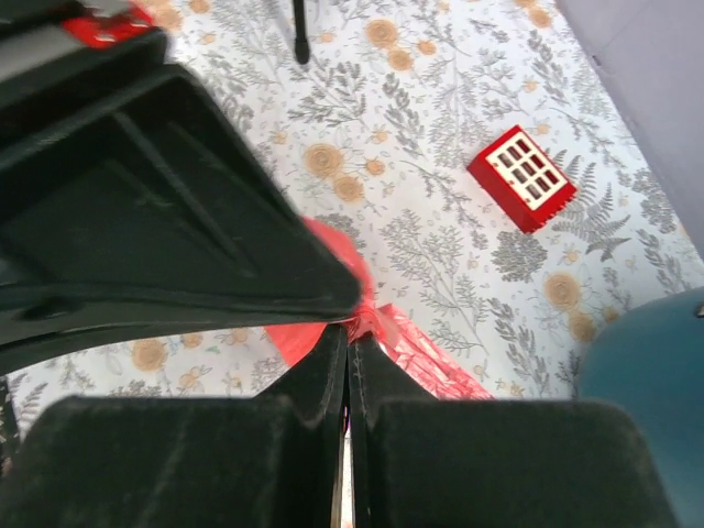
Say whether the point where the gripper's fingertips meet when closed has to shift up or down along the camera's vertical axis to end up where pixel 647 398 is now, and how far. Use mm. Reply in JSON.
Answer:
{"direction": "down", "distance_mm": 77}

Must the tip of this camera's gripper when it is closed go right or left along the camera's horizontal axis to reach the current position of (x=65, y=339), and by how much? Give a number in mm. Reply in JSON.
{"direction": "left", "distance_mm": 65}

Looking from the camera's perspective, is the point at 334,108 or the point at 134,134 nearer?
the point at 134,134

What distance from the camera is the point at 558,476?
0.099 feet

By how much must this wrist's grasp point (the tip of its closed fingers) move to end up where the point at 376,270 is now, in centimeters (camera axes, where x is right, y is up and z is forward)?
(2.6, 1.8, 28.7)

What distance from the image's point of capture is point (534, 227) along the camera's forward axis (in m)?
0.448

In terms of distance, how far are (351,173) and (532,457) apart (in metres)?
0.442

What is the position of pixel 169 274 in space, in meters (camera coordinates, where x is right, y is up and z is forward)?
(-0.043, -0.001, 0.100)

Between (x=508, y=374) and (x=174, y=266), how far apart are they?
0.394 m

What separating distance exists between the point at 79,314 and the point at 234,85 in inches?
17.28

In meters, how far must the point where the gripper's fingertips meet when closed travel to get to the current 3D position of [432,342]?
0.292

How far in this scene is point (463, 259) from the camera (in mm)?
450

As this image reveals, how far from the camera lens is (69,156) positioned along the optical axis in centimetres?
9.0

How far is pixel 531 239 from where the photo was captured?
466mm

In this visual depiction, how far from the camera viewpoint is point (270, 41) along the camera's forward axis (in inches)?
19.10

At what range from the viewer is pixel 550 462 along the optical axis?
3.1 cm

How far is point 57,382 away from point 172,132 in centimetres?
36.1

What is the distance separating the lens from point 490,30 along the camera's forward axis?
1.734 ft

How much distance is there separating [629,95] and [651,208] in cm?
14.2

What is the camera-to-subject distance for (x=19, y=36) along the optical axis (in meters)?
0.082

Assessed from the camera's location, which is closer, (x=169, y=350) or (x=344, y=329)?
(x=344, y=329)

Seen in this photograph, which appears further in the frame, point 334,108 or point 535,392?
point 334,108

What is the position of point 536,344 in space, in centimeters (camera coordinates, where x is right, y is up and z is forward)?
(18.7, -7.7, 43.7)

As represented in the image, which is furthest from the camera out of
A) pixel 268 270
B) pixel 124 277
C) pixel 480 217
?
pixel 480 217

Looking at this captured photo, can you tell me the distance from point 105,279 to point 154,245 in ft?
0.045

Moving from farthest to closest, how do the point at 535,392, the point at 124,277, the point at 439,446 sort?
the point at 535,392 → the point at 124,277 → the point at 439,446

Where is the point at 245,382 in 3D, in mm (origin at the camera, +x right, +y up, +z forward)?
(-97, -103, 394)
